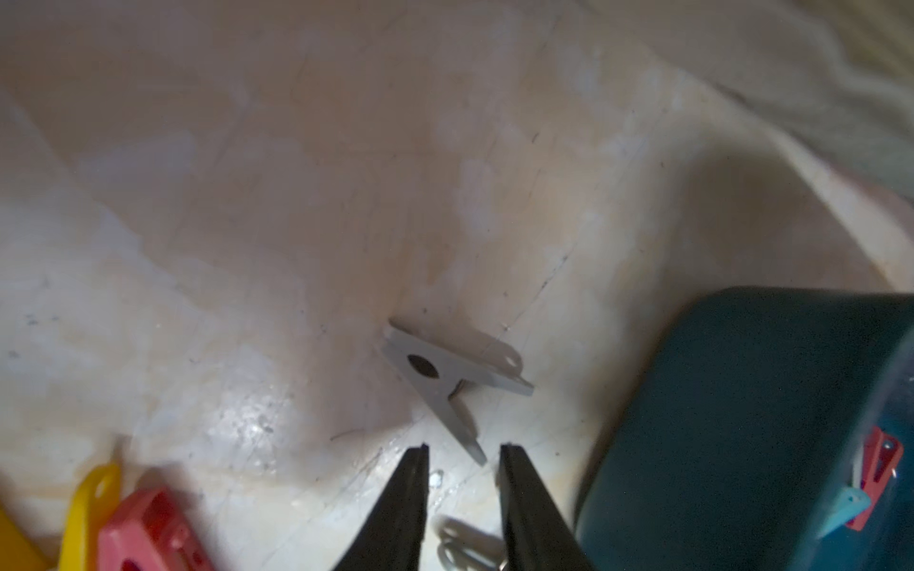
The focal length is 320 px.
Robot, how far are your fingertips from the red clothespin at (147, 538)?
8.0cm

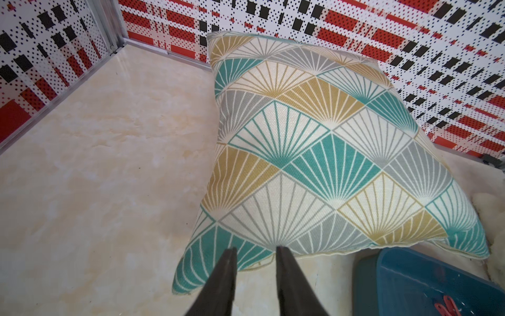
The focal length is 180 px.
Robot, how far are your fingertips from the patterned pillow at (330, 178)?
12.8cm

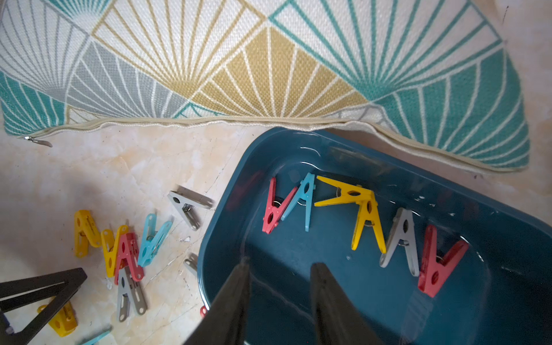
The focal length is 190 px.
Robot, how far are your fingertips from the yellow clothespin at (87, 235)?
30.6cm

